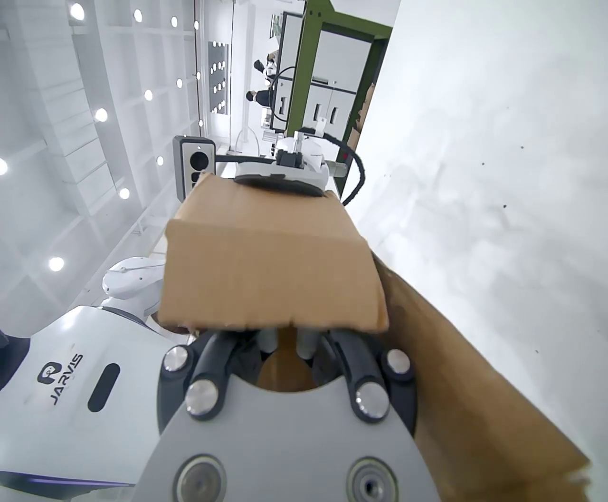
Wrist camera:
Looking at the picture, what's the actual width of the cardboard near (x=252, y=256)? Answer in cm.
Side to side, the width of the cardboard near (x=252, y=256) is about 7.7 cm.
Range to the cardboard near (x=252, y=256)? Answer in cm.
The cardboard near (x=252, y=256) sits 8.5 cm from the camera.
